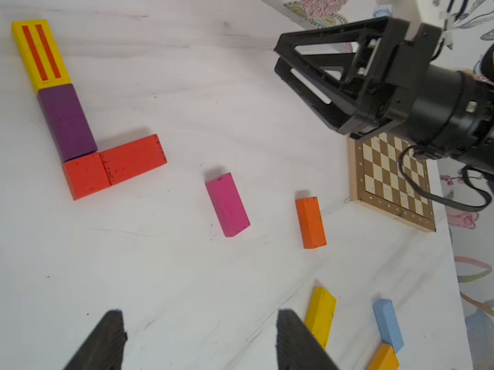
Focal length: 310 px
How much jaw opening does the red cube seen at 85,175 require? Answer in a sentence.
I'd estimate 31 millimeters.
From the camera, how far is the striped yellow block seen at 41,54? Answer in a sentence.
It's roughly 261 millimeters from the lens.
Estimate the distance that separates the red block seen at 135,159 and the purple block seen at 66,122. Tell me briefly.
65 millimeters or so.
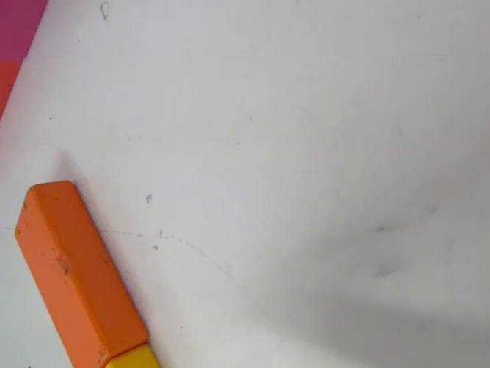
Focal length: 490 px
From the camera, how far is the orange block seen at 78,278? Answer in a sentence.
It's roughly 152 millimeters from the lens.
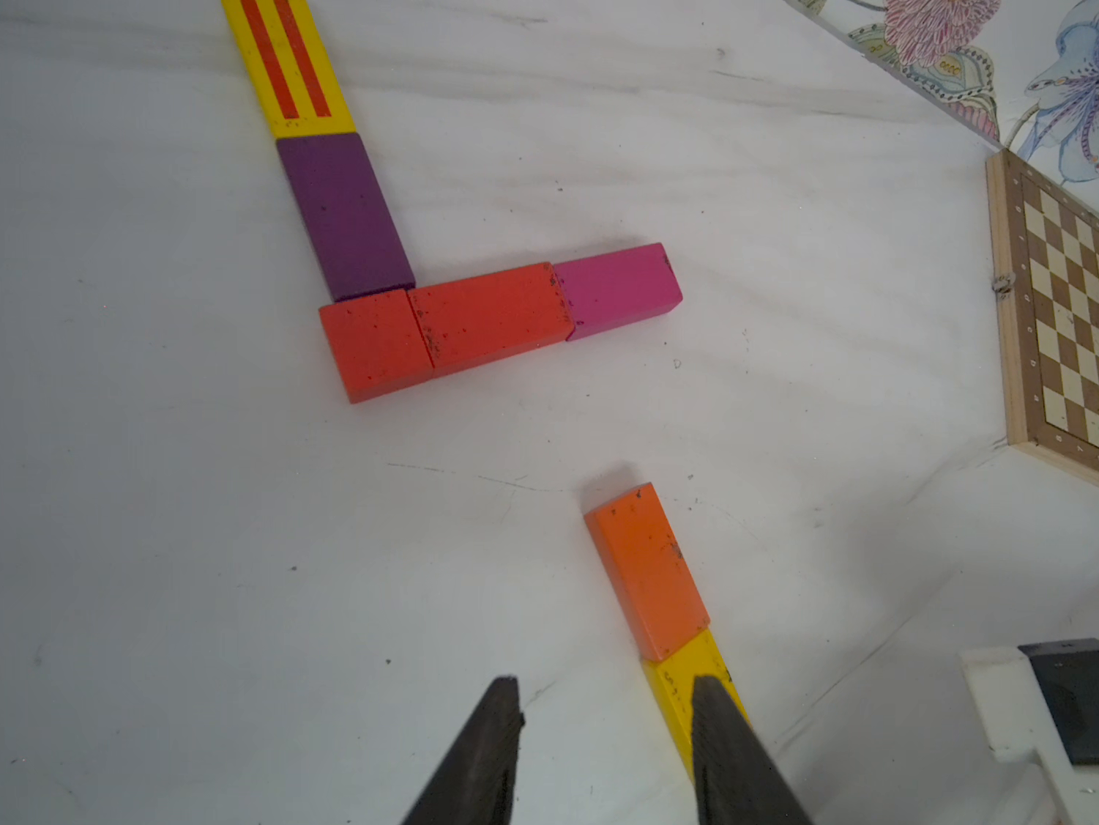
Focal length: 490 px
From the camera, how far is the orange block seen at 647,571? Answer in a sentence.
It's roughly 195 millimeters from the lens.
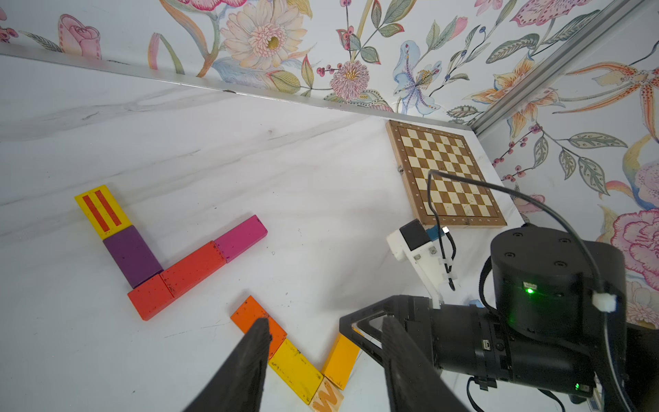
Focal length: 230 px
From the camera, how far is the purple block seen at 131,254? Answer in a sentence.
It's roughly 243 millimeters from the lens.
